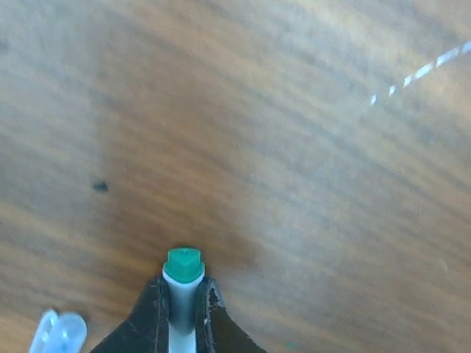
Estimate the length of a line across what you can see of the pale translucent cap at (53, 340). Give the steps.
Actual size ≈ 1.7 cm
Endpoints: (34, 333), (80, 350)
Apparent size = √((80 − 34)² + (350 − 333)²) = 49 px
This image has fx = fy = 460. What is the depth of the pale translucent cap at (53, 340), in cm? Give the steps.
Distance = focal length × actual size ÷ apparent size = 460 × 1.7 ÷ 49 = 16.0 cm
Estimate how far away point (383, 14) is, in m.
0.119
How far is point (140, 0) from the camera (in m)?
0.116
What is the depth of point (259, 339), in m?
0.163
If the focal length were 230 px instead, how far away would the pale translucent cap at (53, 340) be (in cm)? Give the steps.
Distance = focal length × actual size ÷ apparent size = 230 × 1.7 ÷ 49 = 8.0 cm
